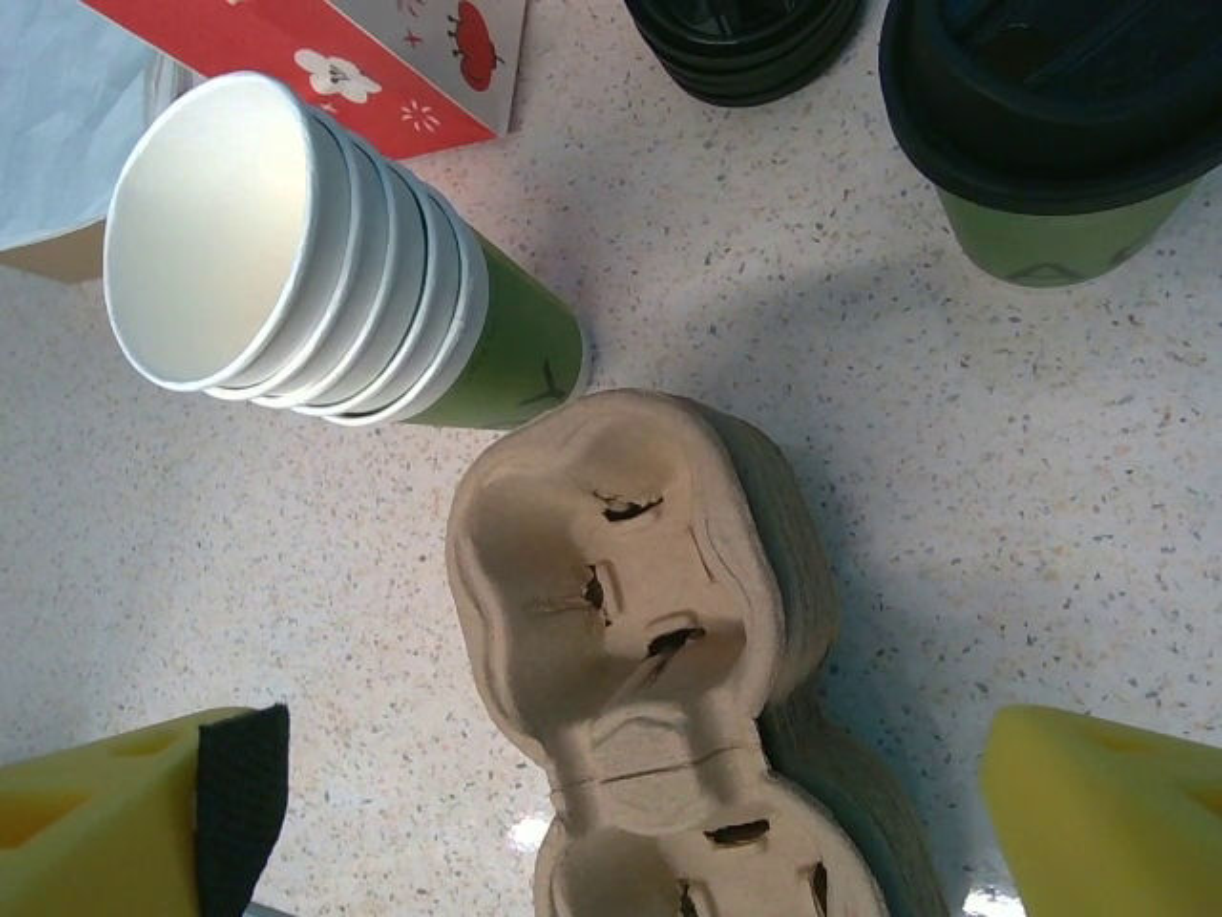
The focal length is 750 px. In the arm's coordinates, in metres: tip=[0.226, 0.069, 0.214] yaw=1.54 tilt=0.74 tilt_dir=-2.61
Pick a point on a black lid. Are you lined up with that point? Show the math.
Black lid: at (1058, 138)
Going straight down, the gripper lands at: (870, 633)
Offset right in the picture ≈ 0.063 m
Offset up in the picture ≈ 0.111 m
Picture right, in the arm's axes = (cos(yaw), sin(yaw)) = (cos(1.54), sin(1.54)) = (0.031, 1.000)
Picture up, in the arm's axes = (-sin(yaw), cos(yaw)) = (-1.000, 0.031)
Move = offset right · picture right + offset up · picture up = 0.063 · (0.031, 1.000) + 0.111 · (-1.000, 0.031) = (-0.109, 0.066) m
Target = tip + move = (0.226, 0.069) + (-0.109, 0.066) = (0.117, 0.135) m
Length of the move = √((-0.109)² + 0.066²) = 0.127 m
Lined up (within 0.02 m)? 0.127 ≥ 0.02, so no
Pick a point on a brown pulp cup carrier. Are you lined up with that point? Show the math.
Brown pulp cup carrier: at (634, 619)
Going straight down, the gripper lands at: (870, 633)
Offset right in the picture ≈ -0.068 m
Offset up in the picture ≈ 0.007 m
Picture right, in the arm's axes = (cos(yaw), sin(yaw)) = (cos(1.54), sin(1.54)) = (0.031, 1.000)
Picture up, in the arm's axes = (-sin(yaw), cos(yaw)) = (-1.000, 0.031)
Move = offset right · picture right + offset up · picture up = -0.068 · (0.031, 1.000) + 0.007 · (-1.000, 0.031) = (-0.009, -0.068) m
Target = tip + move = (0.226, 0.069) + (-0.009, -0.068) = (0.217, 0.001) m
Length of the move = √((-0.009)² + (-0.068)²) = 0.069 m
Lined up (within 0.02 m)? 0.069 ≥ 0.02, so no
